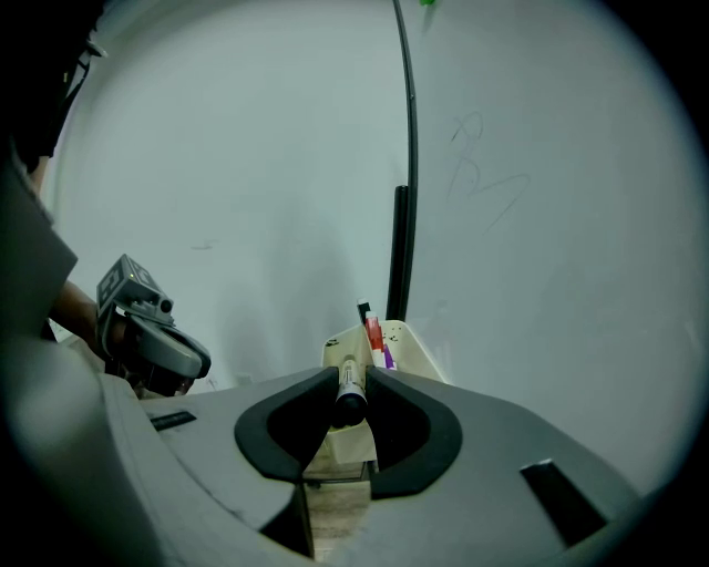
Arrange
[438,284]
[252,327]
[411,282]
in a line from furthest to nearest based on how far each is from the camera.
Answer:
[252,327]
[411,282]
[438,284]

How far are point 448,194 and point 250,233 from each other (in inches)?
25.74

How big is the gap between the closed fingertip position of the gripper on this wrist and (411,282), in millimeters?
123

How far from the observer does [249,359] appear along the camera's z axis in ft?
2.301

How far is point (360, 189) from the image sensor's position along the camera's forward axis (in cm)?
56.4

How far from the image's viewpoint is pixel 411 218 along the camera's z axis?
7.06 inches

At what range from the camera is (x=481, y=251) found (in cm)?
8.5

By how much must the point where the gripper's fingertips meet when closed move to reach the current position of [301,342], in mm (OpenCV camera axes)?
(-234, 219, 598)

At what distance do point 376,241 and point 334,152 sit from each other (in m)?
0.370

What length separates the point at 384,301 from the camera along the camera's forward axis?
693 millimetres

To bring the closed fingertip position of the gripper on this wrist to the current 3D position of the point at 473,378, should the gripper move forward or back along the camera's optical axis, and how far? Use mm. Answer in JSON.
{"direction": "back", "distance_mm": 22}

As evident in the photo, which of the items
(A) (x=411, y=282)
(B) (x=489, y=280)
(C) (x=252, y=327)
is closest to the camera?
(B) (x=489, y=280)

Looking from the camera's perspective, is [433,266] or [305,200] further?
[305,200]

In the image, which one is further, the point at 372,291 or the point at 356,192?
the point at 372,291

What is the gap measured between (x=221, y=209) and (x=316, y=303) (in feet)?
1.759

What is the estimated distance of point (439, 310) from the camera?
13.3 centimetres

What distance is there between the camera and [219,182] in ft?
1.590

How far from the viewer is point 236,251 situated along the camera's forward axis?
0.567 meters

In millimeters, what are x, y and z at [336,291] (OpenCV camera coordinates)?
(-78, 39, 657)

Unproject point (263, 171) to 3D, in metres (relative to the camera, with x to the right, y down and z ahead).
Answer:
(-0.340, -0.407, 0.501)

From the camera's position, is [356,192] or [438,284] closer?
[438,284]

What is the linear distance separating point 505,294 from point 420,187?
0.458 ft

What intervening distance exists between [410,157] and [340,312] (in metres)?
0.600

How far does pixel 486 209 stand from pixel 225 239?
2.495 ft

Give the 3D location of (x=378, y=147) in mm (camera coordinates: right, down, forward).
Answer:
(84, -501, 524)

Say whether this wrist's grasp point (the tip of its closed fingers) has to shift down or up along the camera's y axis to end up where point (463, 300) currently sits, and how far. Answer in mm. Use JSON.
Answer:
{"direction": "up", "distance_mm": 40}

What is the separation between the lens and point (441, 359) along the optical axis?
12.4cm
